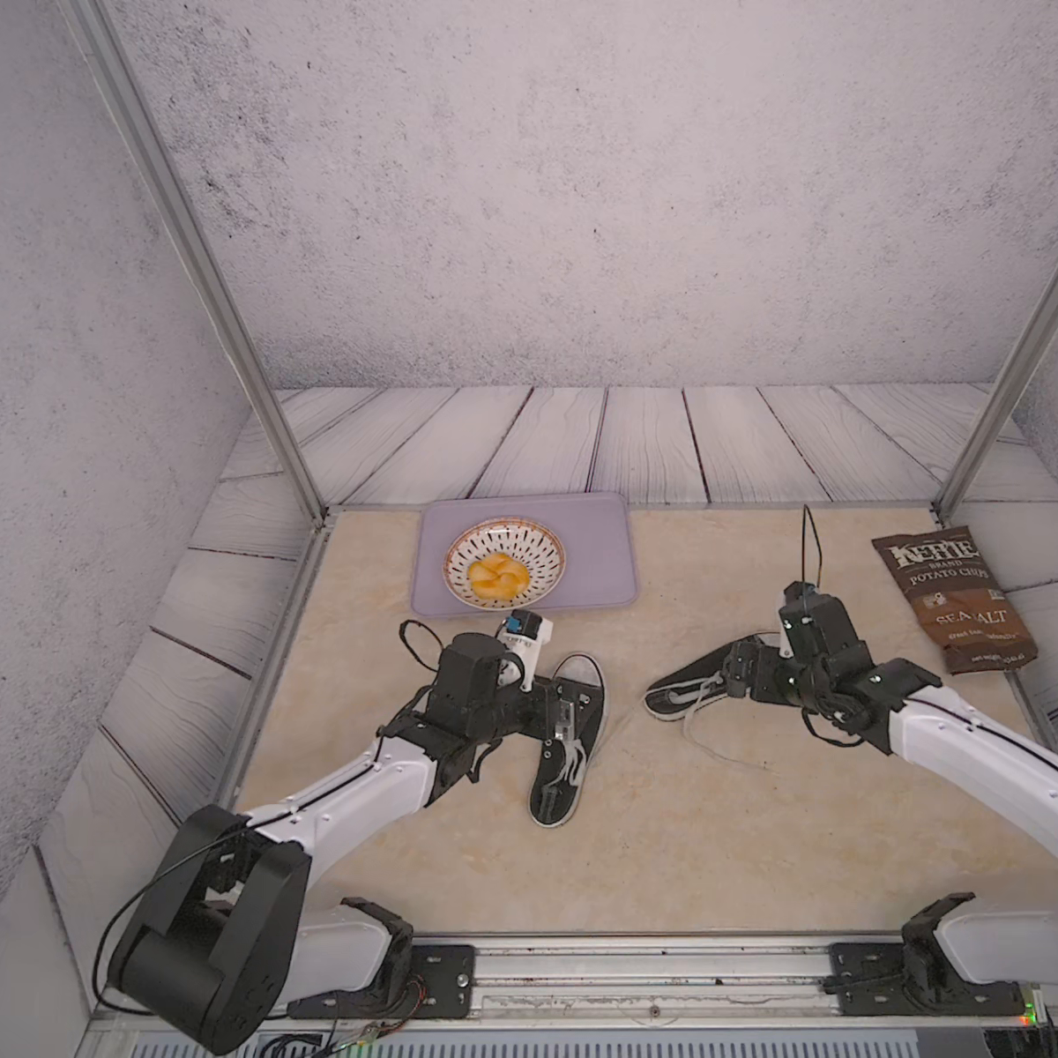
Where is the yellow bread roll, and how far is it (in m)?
(498, 577), 1.081 m
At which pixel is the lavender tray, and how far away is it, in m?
(479, 555), 1.145 m
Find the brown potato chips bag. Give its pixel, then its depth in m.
(943, 571), 1.097 m
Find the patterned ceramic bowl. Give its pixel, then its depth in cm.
(502, 562), 110.4 cm
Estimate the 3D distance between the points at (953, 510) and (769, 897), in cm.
80.4
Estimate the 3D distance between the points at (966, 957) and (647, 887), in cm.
34.7
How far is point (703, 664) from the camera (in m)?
1.00
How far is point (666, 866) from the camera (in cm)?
83.4
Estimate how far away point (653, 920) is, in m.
0.79
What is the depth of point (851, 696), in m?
0.62
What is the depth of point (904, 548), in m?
1.15
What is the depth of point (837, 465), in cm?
120.0
